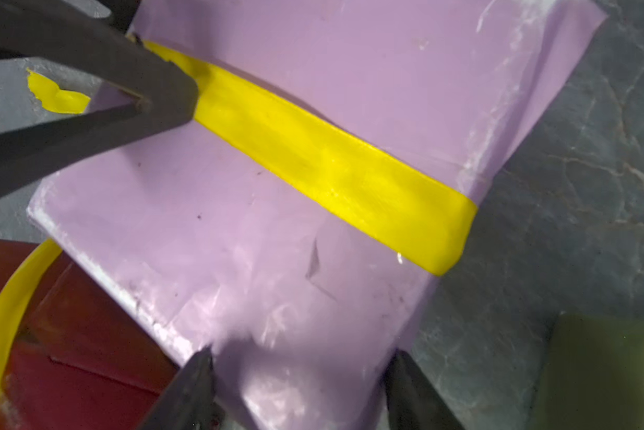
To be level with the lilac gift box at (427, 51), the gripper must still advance 4 cm.
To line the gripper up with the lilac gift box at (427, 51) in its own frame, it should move 4 cm to the right and 7 cm up.
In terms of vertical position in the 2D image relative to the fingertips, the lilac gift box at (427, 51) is further up.
